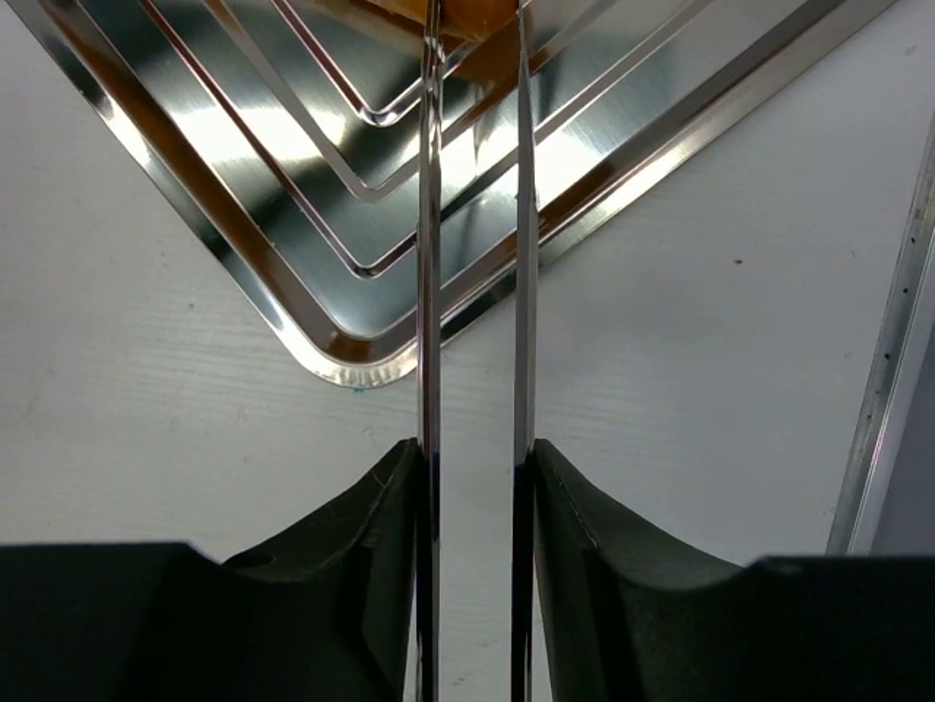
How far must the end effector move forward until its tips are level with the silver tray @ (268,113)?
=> around 0.145m
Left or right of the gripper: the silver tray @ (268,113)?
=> left
